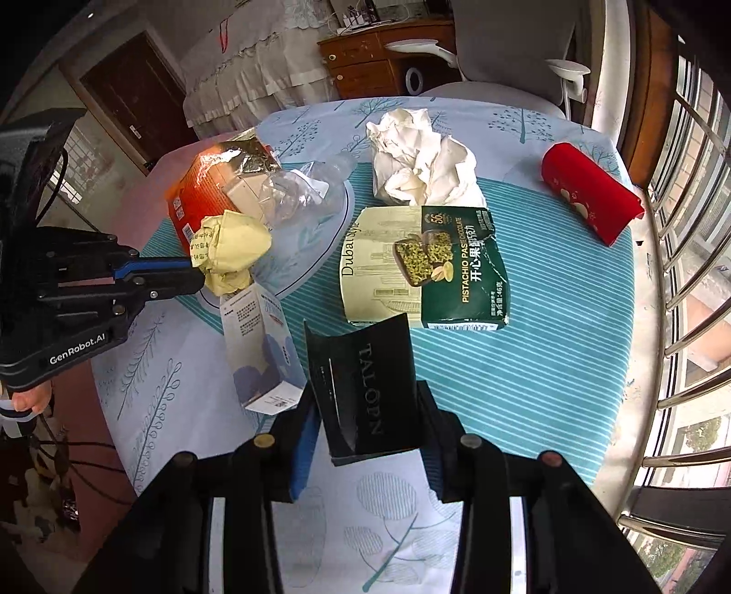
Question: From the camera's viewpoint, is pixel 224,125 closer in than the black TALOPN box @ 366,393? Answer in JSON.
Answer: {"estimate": false}

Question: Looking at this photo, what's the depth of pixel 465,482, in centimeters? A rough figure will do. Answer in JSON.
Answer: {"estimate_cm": 7}

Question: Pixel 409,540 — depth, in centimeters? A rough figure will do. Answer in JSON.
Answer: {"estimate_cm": 12}

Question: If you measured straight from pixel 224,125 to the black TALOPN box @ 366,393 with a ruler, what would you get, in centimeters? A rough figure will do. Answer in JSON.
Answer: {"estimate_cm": 224}

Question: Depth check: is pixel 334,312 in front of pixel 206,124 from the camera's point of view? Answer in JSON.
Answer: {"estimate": true}

